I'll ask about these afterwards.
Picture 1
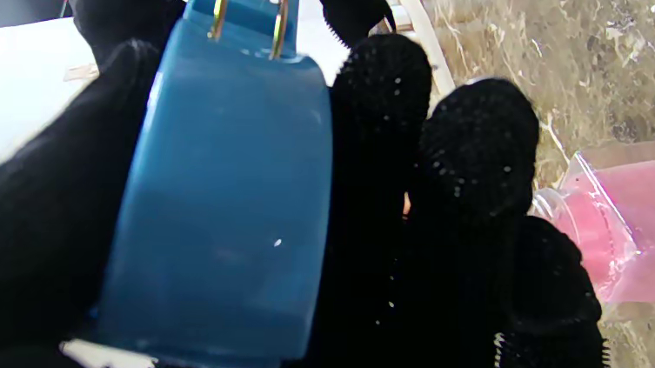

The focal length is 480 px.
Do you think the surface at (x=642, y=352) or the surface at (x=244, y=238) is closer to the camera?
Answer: surface at (x=244, y=238)
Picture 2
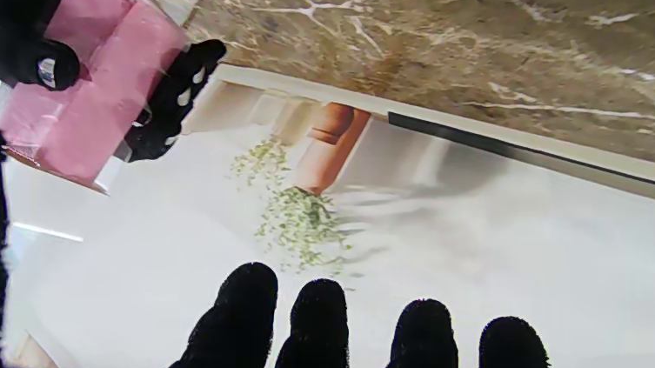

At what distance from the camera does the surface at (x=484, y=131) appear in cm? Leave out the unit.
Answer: 59.3
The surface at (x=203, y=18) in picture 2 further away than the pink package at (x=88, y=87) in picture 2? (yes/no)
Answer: yes
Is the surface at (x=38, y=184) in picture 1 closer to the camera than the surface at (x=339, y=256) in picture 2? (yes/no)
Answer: yes
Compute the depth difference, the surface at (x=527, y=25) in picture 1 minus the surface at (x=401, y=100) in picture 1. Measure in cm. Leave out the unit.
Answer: 38.1
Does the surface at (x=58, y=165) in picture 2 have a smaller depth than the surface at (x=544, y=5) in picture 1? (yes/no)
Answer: yes
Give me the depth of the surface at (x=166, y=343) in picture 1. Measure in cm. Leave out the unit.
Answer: 6.9
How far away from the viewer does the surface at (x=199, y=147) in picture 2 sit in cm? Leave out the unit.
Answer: 95.0
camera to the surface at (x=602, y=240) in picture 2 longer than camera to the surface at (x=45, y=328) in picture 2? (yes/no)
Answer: no
